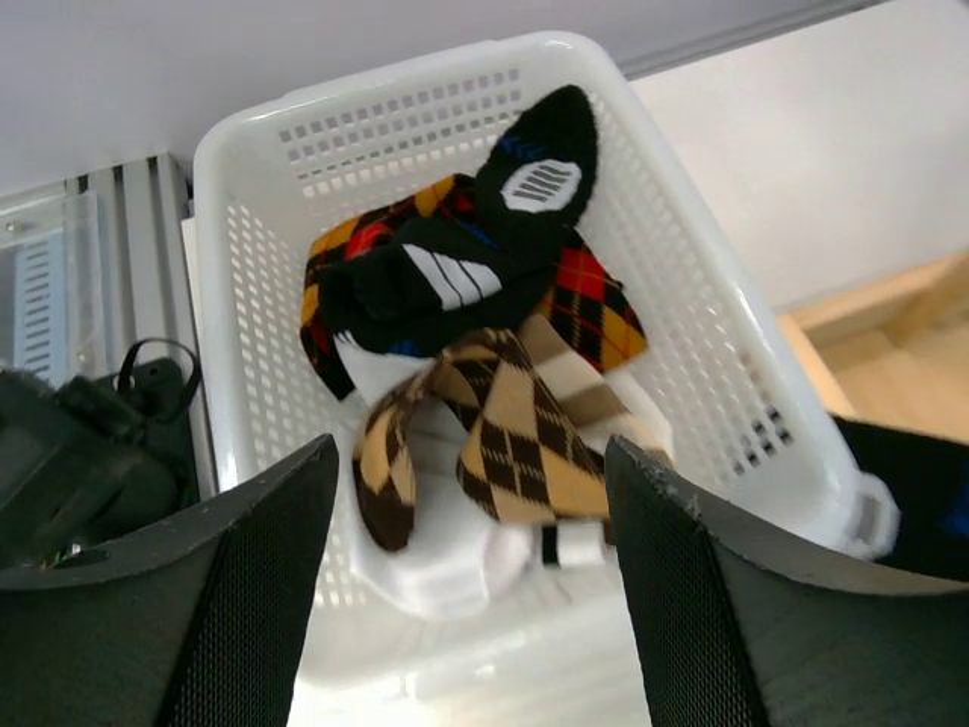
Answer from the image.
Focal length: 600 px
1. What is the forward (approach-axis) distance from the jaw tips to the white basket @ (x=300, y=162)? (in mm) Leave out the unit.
280
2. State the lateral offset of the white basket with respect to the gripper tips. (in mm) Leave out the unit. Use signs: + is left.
+119
